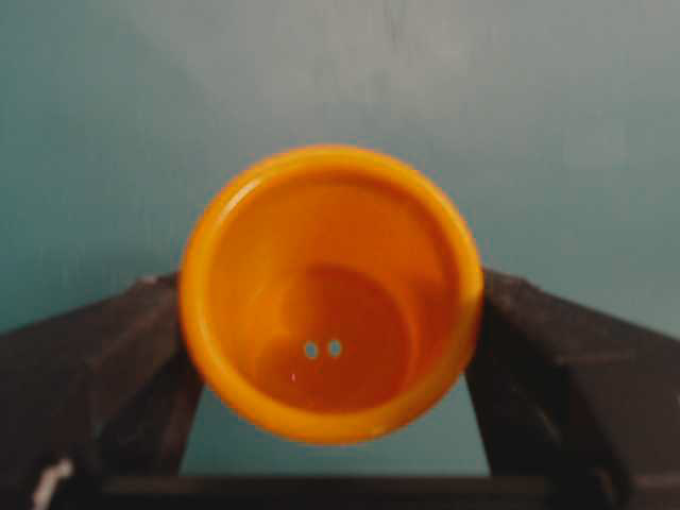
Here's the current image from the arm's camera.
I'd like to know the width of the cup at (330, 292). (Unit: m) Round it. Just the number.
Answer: 0.06
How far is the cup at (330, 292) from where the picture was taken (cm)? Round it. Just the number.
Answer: 16
